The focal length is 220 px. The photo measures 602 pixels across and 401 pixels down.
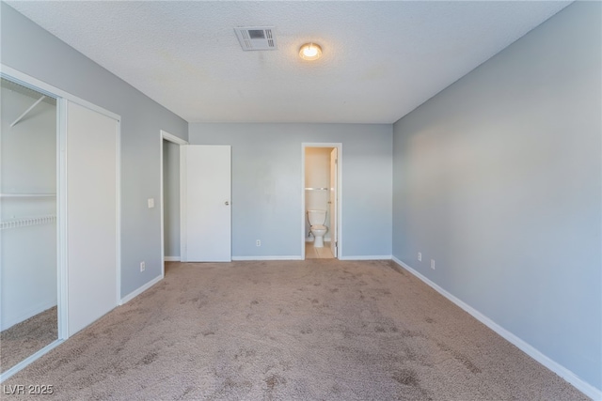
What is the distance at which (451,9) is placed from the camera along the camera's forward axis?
142 cm

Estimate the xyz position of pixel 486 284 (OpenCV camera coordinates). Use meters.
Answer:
(1.68, 0.76, 1.98)

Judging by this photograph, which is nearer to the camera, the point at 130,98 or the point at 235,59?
the point at 235,59

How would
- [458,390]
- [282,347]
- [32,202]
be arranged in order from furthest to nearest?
[32,202] → [282,347] → [458,390]

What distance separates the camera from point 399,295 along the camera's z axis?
255cm

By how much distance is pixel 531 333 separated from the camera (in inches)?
63.0

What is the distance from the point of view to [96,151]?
6.63ft

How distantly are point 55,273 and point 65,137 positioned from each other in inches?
60.3

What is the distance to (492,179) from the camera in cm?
193

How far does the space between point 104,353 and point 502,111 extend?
12.0ft

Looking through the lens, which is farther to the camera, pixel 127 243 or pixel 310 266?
pixel 310 266

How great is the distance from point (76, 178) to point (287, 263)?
275cm

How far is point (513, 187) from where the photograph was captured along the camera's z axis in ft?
5.73

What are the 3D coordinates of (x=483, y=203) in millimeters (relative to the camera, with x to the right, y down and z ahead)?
(1691, 26, 2031)

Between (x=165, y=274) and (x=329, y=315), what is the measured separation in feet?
8.03

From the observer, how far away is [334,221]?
13.5 ft

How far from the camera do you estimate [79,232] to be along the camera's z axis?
6.15ft

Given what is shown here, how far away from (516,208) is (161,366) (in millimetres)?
2876

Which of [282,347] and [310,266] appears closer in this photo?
[282,347]

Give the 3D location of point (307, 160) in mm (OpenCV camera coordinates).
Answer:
(149, -987, 5336)

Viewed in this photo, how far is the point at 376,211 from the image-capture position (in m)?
3.87

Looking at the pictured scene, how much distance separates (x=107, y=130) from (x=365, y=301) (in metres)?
3.18

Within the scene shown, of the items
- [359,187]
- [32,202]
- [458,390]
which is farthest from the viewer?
[359,187]
